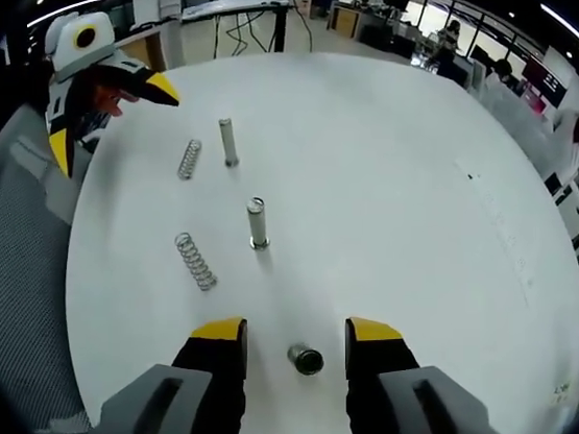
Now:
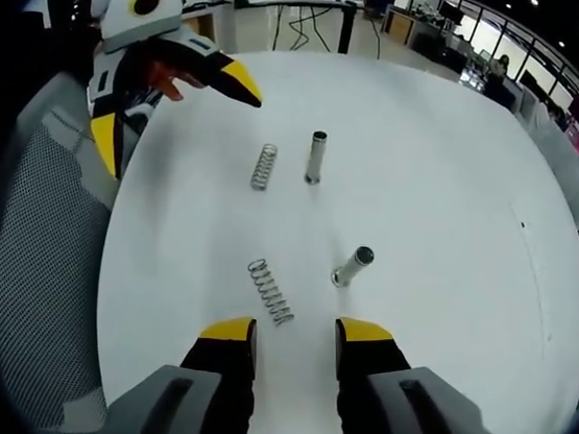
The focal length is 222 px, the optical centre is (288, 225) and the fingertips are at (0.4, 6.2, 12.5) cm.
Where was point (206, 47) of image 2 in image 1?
[134, 65]
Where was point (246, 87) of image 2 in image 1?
[166, 91]
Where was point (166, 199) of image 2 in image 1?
[115, 205]
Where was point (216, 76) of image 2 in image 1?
[143, 88]
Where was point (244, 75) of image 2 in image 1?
[165, 82]
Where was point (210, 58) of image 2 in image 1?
[137, 74]
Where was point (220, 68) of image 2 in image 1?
[145, 80]
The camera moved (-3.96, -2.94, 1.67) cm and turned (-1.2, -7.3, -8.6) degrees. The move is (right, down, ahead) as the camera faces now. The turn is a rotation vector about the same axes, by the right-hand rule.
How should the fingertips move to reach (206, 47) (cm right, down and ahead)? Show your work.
Same point in image 1: (134, 65)
Lens distortion: too large to triangulate
Depth by eye: about 14.1 cm
Right of the camera: about -7.4 cm
Down from the camera: about -16.0 cm
Offset = (right, down, depth) - fingertips = (-7.4, -16.0, 14.1) - (0.4, 6.2, 12.5) = (-7.8, -22.2, 1.6) cm
If I closed now, would that point be between the fingertips? no
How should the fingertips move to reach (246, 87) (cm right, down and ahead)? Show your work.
Same point in image 1: (166, 91)
Lens distortion: too large to triangulate
Depth by eye: about 15.1 cm
Right of the camera: about -3.3 cm
Down from the camera: about -11.1 cm
Offset = (right, down, depth) - fingertips = (-3.3, -11.1, 15.1) - (0.4, 6.2, 12.5) = (-3.7, -17.3, 2.6) cm
If I closed now, would that point be between the fingertips? no
